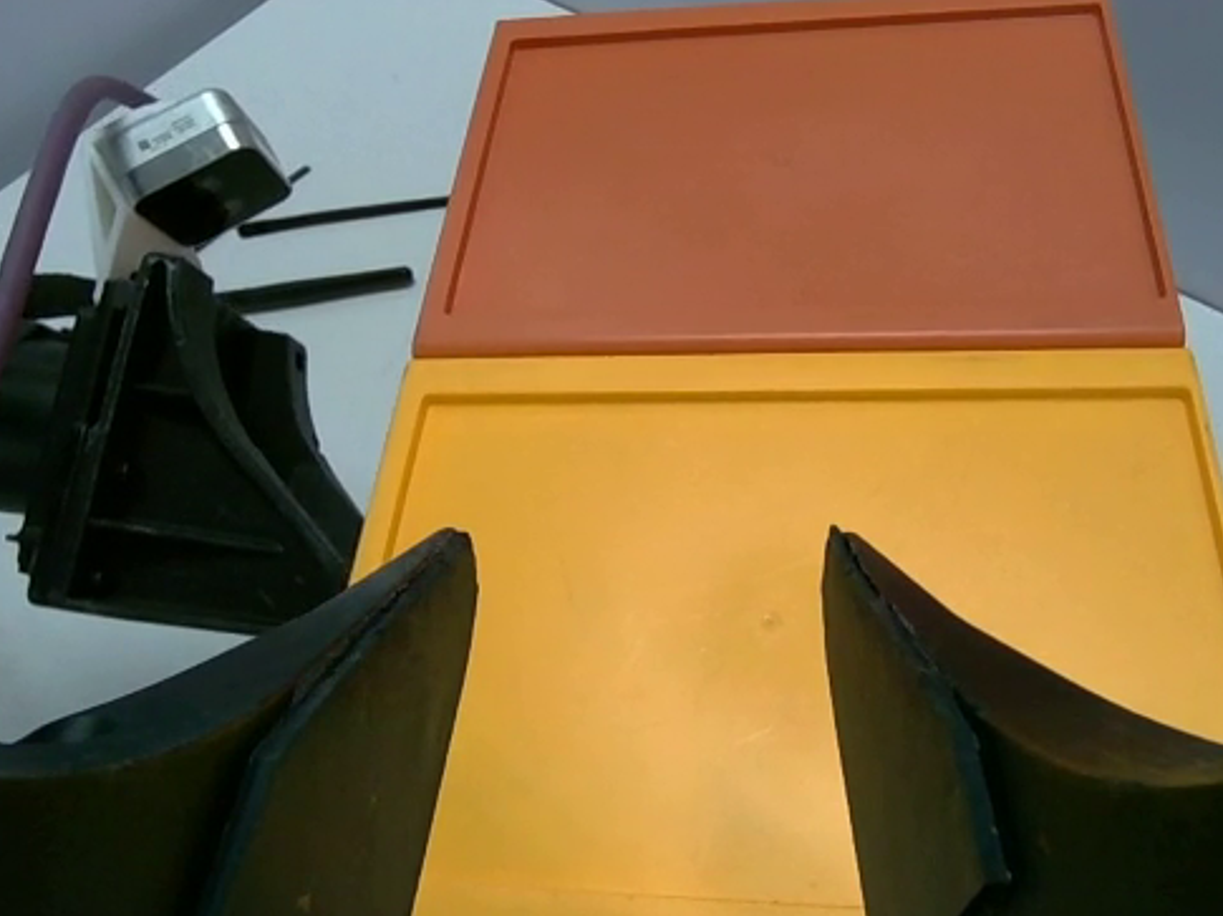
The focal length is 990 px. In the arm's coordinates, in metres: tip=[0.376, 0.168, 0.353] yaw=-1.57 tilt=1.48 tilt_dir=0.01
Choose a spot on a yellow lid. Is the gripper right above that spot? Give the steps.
Yellow lid: pixel (641, 811)
Where the gripper would land: (704, 753)
Offset right in the picture ≈ -0.015 m
Offset up in the picture ≈ -0.013 m
Picture right, in the arm's axes = (cos(yaw), sin(yaw)) = (cos(-1.57), sin(-1.57)) = (0.001, -1.000)
Picture up, in the arm's axes = (-sin(yaw), cos(yaw)) = (1.000, 0.001)
Move = offset right × picture right + offset up × picture up = -0.015 × (0.001, -1.000) + (-0.013) × (1.000, 0.001) = (-0.013, 0.015) m
Target = tip + move = (0.376, 0.168) + (-0.013, 0.015) = (0.363, 0.183) m
Length of the move = √((-0.013)² + 0.015²) = 0.01985 m
Lined up (within 0.02 m)? 0.01985 < 0.02, so yes
